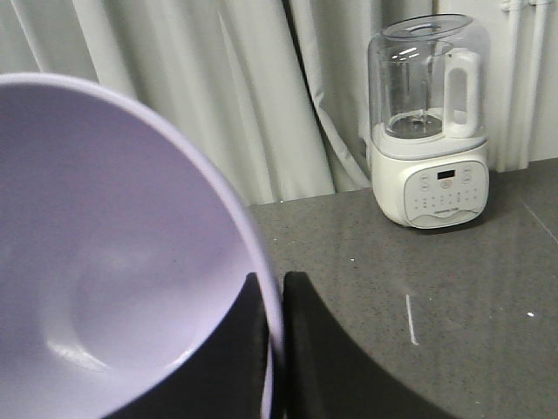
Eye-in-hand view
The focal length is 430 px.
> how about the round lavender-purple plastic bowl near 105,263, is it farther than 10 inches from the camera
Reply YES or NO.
NO.
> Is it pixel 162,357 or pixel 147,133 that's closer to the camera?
Pixel 147,133.
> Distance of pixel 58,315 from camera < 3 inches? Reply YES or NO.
NO.
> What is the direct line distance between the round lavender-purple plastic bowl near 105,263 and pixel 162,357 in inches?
Around 1.6 inches.
